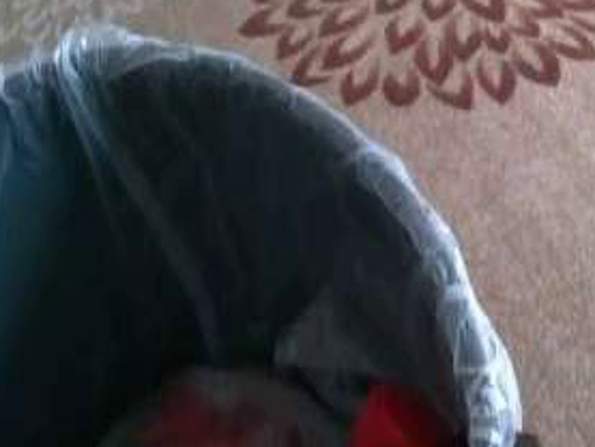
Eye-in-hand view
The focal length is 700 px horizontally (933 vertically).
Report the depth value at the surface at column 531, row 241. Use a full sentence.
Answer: From the viewpoint of this photo, the surface at column 531, row 241 is 25.1 inches away.
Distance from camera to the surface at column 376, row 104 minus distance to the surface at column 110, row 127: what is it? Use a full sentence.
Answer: Relative to the camera, the surface at column 376, row 104 is deeper than the surface at column 110, row 127 by 22.5 inches.
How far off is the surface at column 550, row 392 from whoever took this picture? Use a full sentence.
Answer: The surface at column 550, row 392 sits 21.3 inches from the camera.
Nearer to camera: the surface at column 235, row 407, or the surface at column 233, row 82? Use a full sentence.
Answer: Comparing the surface at column 235, row 407 and the surface at column 233, row 82, the smaller distance from the camera belongs to the surface at column 233, row 82.
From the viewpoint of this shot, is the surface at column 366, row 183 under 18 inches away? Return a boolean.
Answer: true
